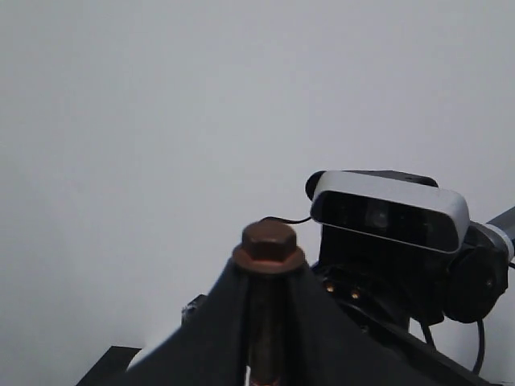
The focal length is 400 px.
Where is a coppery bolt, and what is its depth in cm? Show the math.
Position in the image: (269, 240)
Edge pixels: (242, 238), (296, 242)
Apparent size = sqrt((296 - 242)^2 + (242 - 238)^2) = 54 px
Actual size: about 1.4 cm
Distance from the camera = focal length * actual size / apparent size = 400 * 1.4 / 54 = 10.4 cm
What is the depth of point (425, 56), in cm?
63.4
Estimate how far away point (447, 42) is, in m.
0.625
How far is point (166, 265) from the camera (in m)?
0.796
